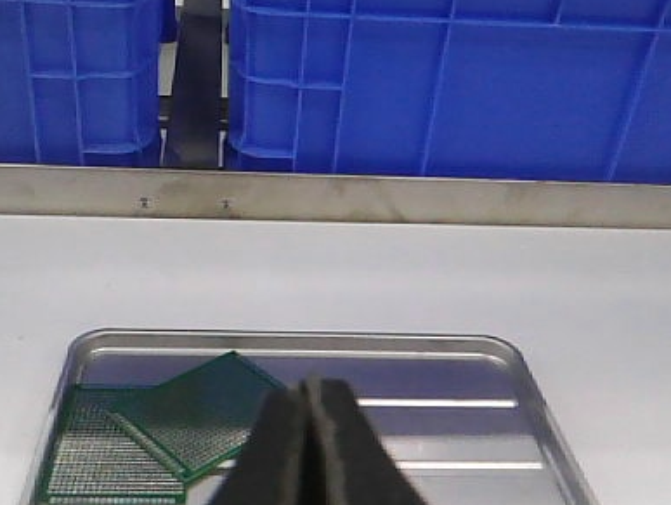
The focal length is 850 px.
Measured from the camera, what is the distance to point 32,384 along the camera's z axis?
42.0 cm

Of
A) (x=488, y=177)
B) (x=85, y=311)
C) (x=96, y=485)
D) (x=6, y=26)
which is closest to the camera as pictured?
(x=96, y=485)

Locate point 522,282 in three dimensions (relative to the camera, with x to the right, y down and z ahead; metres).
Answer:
(0.120, 0.019, 0.556)

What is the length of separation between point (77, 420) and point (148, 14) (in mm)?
274

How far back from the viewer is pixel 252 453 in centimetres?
9.5

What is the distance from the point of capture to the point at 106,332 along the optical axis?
0.448 metres

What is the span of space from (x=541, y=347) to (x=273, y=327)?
0.497 feet

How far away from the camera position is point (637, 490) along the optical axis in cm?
39.8

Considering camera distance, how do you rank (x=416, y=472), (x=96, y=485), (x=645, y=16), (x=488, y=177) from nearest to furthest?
1. (x=96, y=485)
2. (x=416, y=472)
3. (x=645, y=16)
4. (x=488, y=177)

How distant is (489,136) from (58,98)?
11.58 inches

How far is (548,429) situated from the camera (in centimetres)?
41.6

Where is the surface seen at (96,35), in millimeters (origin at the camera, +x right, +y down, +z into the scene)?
(-150, -136, 526)

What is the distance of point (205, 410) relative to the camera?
1.342 ft

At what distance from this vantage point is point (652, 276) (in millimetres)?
575

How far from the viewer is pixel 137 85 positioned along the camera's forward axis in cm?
55.8

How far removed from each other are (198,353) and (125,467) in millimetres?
93

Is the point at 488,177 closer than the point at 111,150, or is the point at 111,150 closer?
the point at 111,150

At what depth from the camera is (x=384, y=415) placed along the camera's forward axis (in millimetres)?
421

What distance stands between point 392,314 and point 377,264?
0.194 feet

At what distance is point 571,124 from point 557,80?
0.037 metres

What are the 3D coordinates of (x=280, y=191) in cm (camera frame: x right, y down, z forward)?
(-3.9, -4.3, 59.6)

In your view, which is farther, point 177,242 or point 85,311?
point 177,242

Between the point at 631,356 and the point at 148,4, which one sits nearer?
the point at 631,356
